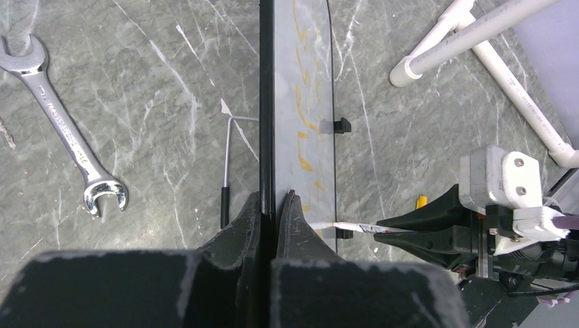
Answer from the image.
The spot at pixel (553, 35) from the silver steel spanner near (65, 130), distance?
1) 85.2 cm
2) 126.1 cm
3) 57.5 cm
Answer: 1) 85.2 cm
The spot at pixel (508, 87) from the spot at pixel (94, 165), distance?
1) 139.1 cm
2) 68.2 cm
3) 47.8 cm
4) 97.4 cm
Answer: 2) 68.2 cm
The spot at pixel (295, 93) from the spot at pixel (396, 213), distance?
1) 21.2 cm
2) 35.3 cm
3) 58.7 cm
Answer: 2) 35.3 cm
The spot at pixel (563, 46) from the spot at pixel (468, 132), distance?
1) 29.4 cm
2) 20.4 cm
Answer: 1) 29.4 cm
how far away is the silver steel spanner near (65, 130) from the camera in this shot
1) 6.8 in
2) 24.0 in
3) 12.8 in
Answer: 3) 12.8 in
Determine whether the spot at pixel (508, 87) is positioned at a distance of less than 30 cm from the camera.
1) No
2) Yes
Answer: 1) No
